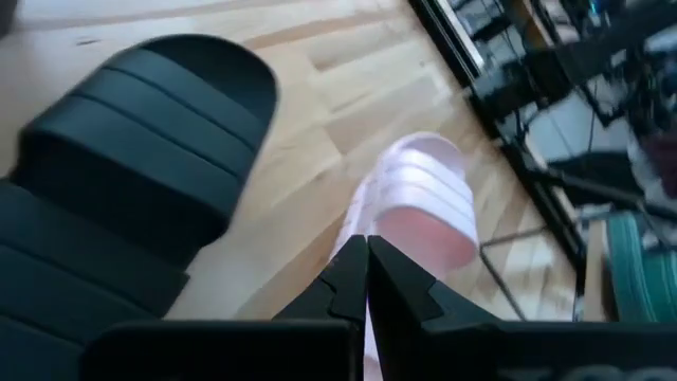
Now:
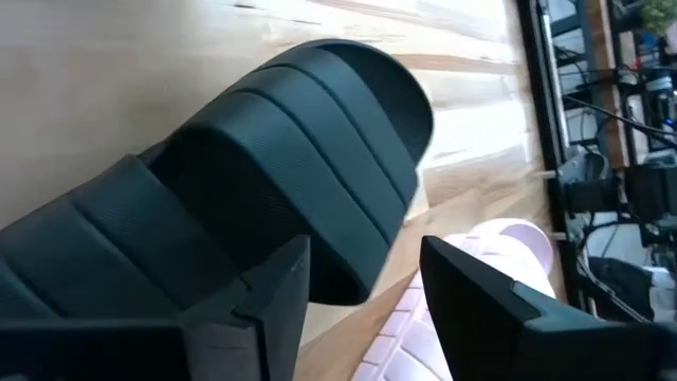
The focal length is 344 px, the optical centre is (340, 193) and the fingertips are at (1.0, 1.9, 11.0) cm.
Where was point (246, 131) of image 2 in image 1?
[72, 125]
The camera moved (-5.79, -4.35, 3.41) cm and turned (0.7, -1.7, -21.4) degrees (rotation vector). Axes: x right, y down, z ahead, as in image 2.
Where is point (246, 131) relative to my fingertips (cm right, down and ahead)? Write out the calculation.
In image 1: (72, 125)
Lens distortion: small
Corrected for the turn = (72, 125) rotated by (-0.7, 1.7, 21.4) degrees = (130, 42)
Shift in x = 130 − 246 = -116 px
Pixels from centre = 130 − 340 = -210 px
Depth = (focal length × move right − pixels from centre × move ahead) ÷ shift = (344 × (-5.79) − (-210) × 3.41) ÷ (-116) = (-1991.76 − (-716.1)) ÷ (-116) = -1275.66 ÷ (-116) = 11.0 cm
Right of the camera = (x − centre x) × depth ÷ focal length = (246 − 340) × 11.0 ÷ 344 = -3.0 cm
Down from the camera = (y − centre y) × depth ÷ focal length = (131 − 193) × 11.0 ÷ 344 = -2.0 cm
Offset = (right, down, depth) − fingertips = (-3.0, -2.0, 11.0) − (1.0, 1.9, 11.0) = (-4.0, -3.9, 0.0) cm
Between the fingers? no
